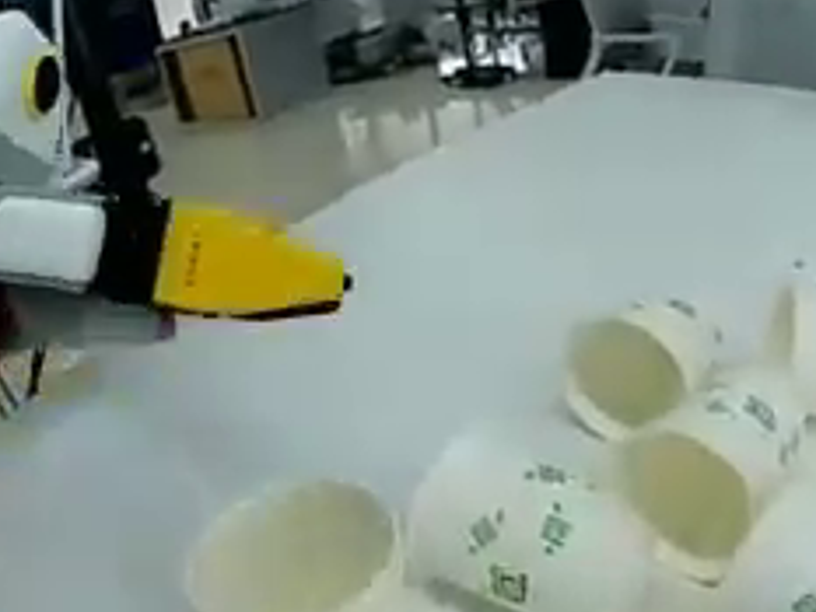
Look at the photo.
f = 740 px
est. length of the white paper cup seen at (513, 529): 92 millimeters
